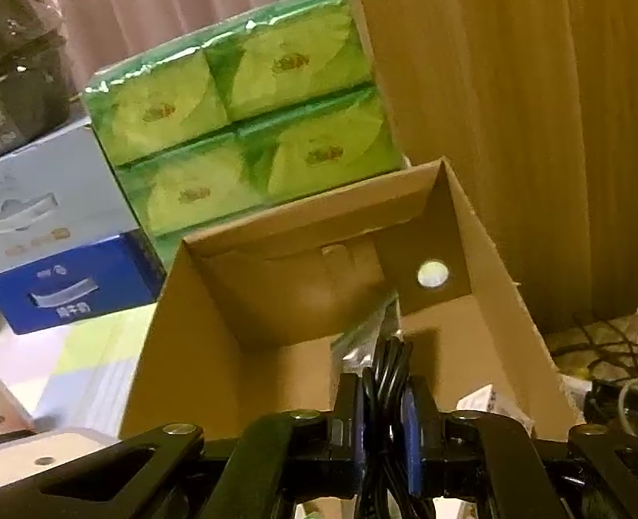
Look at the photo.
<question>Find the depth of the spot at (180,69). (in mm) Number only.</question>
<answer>488</answer>
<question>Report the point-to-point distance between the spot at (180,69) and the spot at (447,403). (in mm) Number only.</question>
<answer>362</answer>
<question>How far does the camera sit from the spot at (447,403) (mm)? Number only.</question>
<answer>402</answer>
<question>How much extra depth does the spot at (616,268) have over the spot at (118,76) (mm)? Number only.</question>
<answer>408</answer>
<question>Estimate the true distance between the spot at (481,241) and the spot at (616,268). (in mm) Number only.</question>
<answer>700</answer>
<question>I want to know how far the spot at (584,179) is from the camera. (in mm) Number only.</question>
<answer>811</answer>
